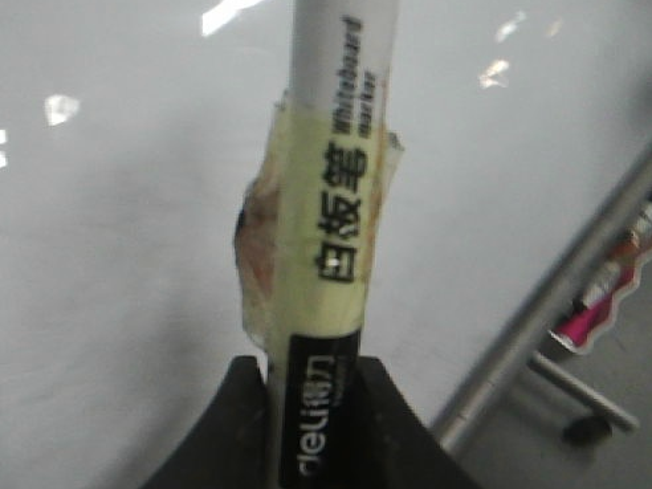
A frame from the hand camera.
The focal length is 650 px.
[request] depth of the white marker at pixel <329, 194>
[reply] 0.092 m
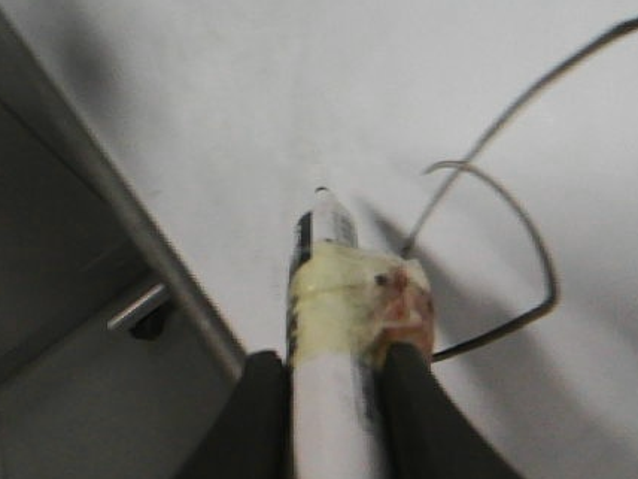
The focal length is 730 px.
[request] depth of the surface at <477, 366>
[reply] 0.205 m
